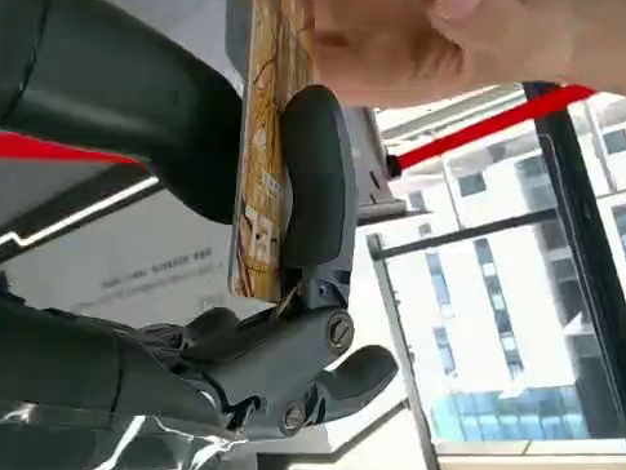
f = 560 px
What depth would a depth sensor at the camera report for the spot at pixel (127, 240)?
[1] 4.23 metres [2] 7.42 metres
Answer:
1
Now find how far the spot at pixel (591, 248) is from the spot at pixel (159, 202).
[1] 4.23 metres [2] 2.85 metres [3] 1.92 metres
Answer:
2
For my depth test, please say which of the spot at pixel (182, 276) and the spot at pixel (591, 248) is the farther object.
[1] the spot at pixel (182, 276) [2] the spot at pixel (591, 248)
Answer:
1
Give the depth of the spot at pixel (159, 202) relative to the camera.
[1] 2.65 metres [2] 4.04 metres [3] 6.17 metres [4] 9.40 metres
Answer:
2
